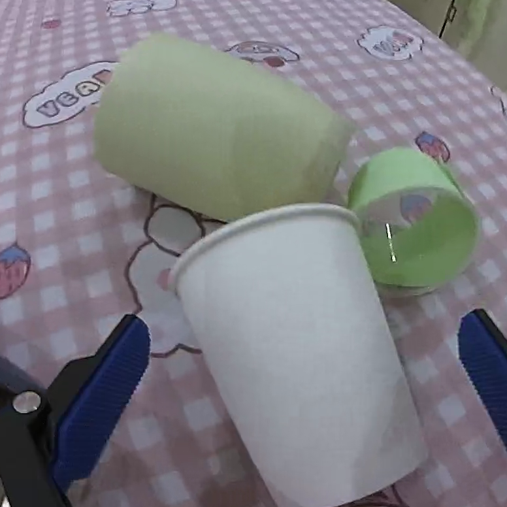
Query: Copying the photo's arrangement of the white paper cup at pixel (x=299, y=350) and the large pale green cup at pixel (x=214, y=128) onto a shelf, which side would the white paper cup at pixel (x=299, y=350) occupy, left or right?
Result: right
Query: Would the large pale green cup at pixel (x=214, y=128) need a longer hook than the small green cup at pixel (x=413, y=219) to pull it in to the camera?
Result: no
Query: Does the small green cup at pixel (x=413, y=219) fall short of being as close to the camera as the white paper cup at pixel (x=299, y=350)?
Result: yes
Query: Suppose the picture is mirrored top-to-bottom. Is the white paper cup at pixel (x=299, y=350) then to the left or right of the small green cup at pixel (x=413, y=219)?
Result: left
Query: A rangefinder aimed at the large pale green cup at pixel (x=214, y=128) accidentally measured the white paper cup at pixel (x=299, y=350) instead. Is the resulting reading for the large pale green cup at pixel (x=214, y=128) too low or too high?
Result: too low
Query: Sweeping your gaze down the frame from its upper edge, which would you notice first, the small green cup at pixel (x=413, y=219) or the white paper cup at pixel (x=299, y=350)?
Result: the small green cup
